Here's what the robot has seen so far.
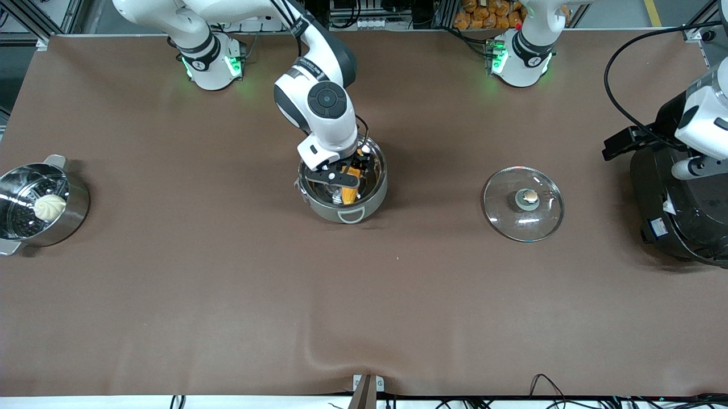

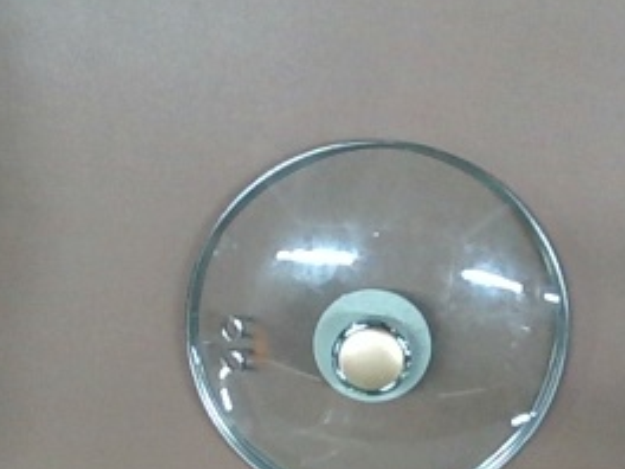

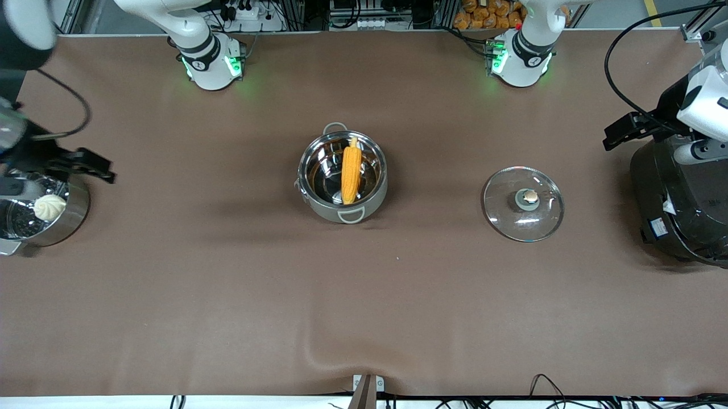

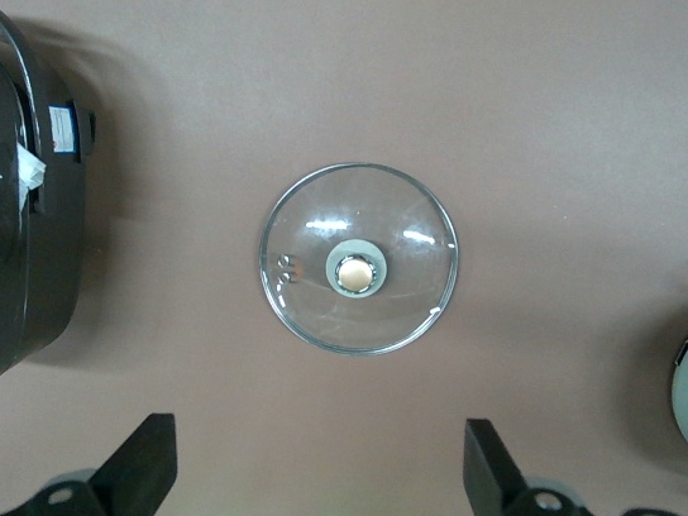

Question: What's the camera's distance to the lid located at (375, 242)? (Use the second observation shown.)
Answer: about 575 mm

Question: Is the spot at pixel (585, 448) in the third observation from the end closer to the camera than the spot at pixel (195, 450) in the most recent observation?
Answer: yes

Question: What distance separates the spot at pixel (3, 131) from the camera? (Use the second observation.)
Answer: about 584 mm

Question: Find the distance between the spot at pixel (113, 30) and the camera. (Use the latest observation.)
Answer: about 559 mm

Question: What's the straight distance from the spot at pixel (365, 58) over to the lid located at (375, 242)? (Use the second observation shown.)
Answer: about 111 mm

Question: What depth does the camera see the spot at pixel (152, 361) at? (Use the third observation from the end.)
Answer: about 599 mm

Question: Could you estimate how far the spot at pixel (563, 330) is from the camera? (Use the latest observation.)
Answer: about 612 mm

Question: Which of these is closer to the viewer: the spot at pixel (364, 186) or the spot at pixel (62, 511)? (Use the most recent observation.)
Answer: the spot at pixel (62, 511)

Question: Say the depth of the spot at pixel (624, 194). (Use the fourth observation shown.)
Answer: about 573 mm

